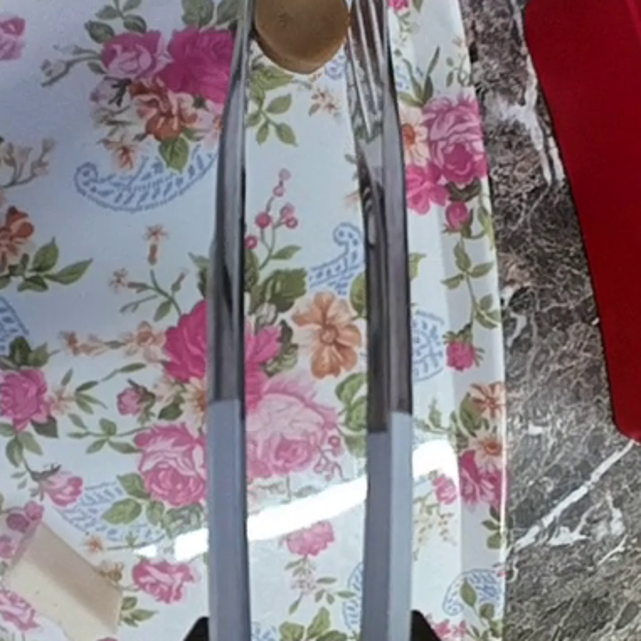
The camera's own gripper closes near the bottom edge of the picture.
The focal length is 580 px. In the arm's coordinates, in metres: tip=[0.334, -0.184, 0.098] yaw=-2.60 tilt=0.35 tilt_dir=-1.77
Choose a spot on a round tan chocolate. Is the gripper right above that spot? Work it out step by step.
Round tan chocolate: pixel (301, 14)
Going straight down, the gripper lands at: (243, 472)
Offset right in the image ~ 0.010 m
Offset up in the image ~ 0.118 m
Image right, in the arm's axes = (cos(yaw), sin(yaw)) = (cos(-2.60), sin(-2.60)) = (-0.857, -0.516)
Image up, in the arm's axes = (-sin(yaw), cos(yaw)) = (0.516, -0.857)
Move = offset right * image right + offset up * image up = 0.010 * (-0.857, -0.516) + 0.118 * (0.516, -0.857) = (0.052, -0.106) m
New position = tip + move = (0.334, -0.184) + (0.052, -0.106) = (0.386, -0.290) m
Distance to move = sqrt(0.052**2 + (-0.106)**2) = 0.118 m
Lined up (within 0.02 m)? 0.118 >= 0.02, so no
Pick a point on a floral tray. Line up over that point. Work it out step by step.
Floral tray: pixel (17, 81)
Going straight down, the gripper lands at: (243, 472)
Offset right in the image ~ -0.061 m
Offset up in the image ~ 0.116 m
Image right, in the arm's axes = (cos(yaw), sin(yaw)) = (cos(-2.60), sin(-2.60)) = (-0.857, -0.516)
Image up, in the arm's axes = (-sin(yaw), cos(yaw)) = (0.516, -0.857)
Move = offset right * image right + offset up * image up = -0.061 * (-0.857, -0.516) + 0.116 * (0.516, -0.857) = (0.112, -0.068) m
New position = tip + move = (0.334, -0.184) + (0.112, -0.068) = (0.446, -0.252) m
Distance to move = sqrt(0.112**2 + (-0.068)**2) = 0.131 m
Already lined up (within 0.02 m)? 0.131 >= 0.02, so no
